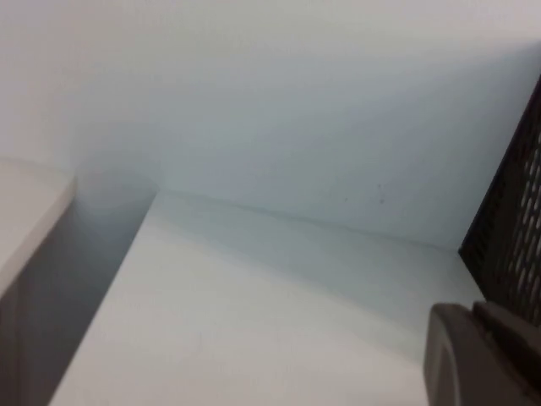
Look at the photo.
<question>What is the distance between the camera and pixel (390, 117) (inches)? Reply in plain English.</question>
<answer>Depth: 22.6 in.</answer>
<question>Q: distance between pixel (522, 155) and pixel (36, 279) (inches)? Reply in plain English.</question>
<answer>Estimated: 24.2 in.</answer>
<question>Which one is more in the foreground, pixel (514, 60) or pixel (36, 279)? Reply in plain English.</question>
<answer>Pretty sure it's pixel (514, 60).</answer>
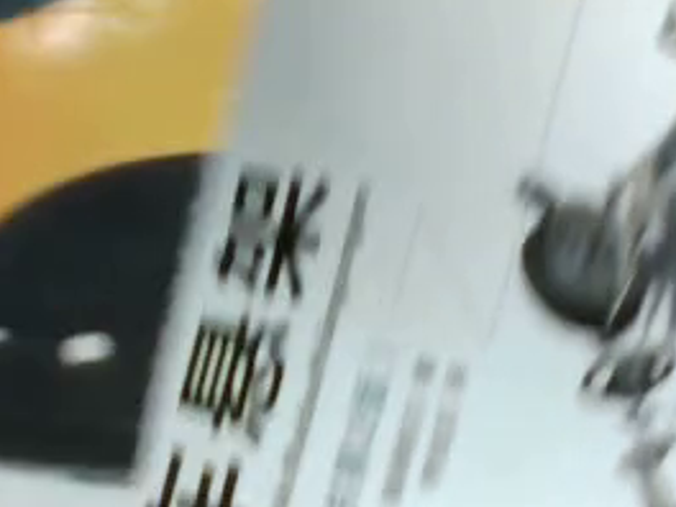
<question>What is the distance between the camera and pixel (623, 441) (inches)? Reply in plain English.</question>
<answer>Depth: 9.9 in.</answer>
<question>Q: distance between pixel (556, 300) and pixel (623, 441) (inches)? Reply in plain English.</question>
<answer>Estimated: 1.0 in.</answer>
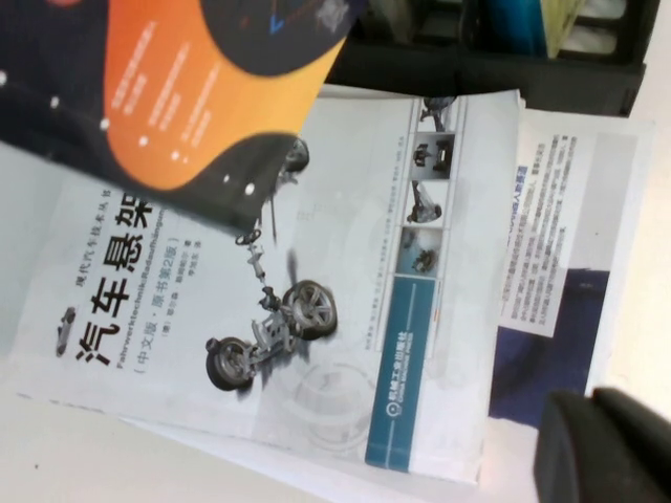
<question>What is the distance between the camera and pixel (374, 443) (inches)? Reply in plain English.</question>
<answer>Depth: 11.9 in.</answer>
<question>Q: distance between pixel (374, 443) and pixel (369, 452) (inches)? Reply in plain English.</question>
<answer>Estimated: 0.2 in.</answer>
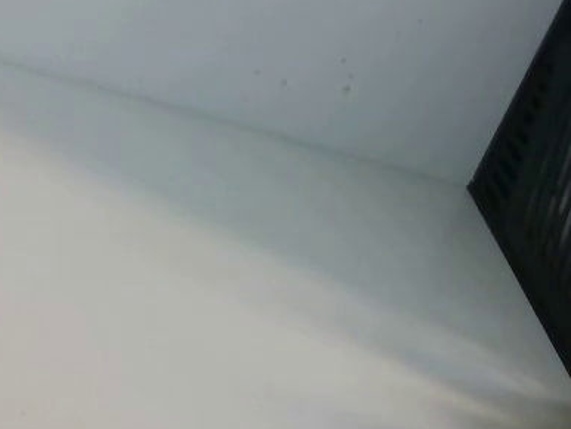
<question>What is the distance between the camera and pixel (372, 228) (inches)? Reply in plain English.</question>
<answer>Depth: 22.6 in.</answer>
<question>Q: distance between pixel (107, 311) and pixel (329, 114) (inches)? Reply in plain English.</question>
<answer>Estimated: 10.1 in.</answer>
